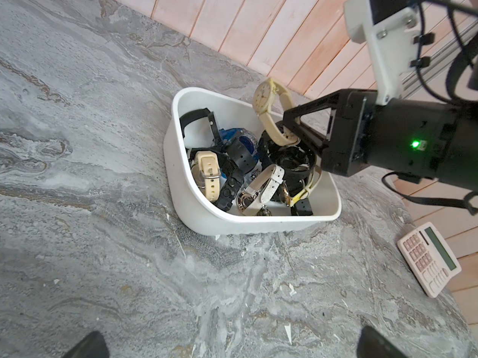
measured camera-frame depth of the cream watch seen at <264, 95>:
27 cm
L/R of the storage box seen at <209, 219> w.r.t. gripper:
left
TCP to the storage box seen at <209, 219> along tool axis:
14 cm
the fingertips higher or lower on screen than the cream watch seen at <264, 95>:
lower
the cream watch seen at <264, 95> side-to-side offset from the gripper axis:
right 3 cm
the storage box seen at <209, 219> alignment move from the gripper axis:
left 2 cm; down 4 cm
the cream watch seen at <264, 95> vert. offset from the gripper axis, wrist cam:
up 6 cm
